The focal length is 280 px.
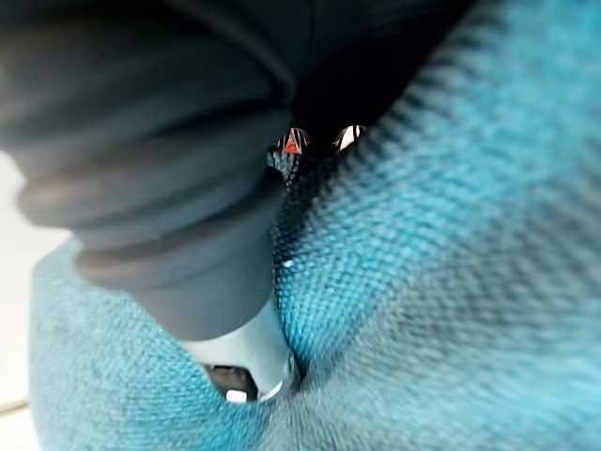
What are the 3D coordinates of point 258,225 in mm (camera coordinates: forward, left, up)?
(68, 9, 3)

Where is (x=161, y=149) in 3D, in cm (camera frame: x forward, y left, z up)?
(4.7, 2.2, 1.5)

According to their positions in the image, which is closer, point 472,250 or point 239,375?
point 472,250

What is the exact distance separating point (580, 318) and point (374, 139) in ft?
0.18

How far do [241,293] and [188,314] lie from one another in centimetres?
1.5

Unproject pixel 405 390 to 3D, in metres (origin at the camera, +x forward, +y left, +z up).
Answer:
(0.074, -0.029, -0.040)

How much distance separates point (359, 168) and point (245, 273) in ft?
0.14

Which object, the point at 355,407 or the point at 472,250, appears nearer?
the point at 472,250

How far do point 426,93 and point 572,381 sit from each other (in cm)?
6.2

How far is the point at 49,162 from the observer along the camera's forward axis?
0.05m

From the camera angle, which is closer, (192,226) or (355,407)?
(192,226)

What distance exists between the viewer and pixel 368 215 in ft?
0.26

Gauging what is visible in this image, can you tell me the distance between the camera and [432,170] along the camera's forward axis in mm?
64

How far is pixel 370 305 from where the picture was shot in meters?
0.08

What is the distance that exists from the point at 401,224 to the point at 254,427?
0.09m

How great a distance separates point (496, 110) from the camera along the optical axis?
54 mm

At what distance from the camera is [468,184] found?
60mm

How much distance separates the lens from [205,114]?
4.8cm

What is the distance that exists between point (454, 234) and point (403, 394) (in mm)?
44

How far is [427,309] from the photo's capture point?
71 millimetres

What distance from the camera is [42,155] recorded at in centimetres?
4.6
